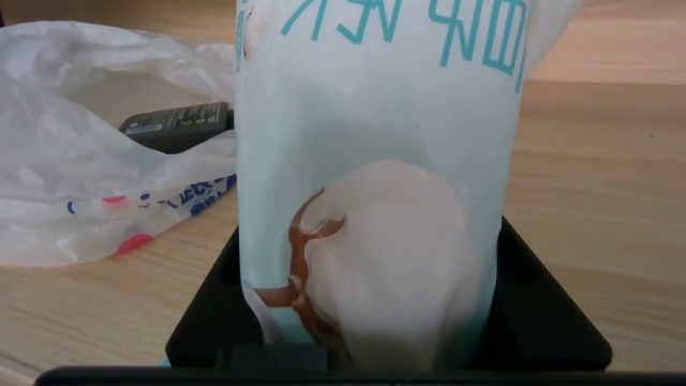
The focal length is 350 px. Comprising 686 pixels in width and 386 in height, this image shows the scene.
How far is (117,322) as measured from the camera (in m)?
0.180

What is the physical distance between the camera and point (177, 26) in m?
0.600

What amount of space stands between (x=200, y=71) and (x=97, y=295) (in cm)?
23.5

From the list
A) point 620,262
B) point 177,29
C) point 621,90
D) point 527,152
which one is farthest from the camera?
point 177,29

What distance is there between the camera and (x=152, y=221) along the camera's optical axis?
0.773ft

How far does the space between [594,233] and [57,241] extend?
0.324 metres

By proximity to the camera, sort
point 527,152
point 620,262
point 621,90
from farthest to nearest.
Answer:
1. point 621,90
2. point 527,152
3. point 620,262

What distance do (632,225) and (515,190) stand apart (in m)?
0.071

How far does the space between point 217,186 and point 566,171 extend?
27.0cm

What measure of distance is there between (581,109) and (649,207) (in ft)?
0.548

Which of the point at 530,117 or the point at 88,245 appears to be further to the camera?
the point at 530,117

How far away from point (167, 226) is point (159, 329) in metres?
0.084

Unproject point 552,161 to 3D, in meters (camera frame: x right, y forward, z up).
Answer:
(0.170, 0.284, 0.026)

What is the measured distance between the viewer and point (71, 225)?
0.207 m

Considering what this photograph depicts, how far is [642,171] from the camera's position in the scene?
26.6cm

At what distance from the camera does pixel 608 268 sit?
191 mm

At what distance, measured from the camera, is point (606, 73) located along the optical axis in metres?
0.432

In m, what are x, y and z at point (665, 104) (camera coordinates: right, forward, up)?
(0.333, 0.361, 0.092)

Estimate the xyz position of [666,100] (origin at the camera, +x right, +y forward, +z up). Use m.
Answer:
(0.341, 0.368, 0.098)

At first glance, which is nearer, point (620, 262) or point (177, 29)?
point (620, 262)

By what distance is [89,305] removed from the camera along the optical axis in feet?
0.625

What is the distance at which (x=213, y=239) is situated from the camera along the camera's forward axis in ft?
0.743

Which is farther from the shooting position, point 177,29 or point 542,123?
point 177,29
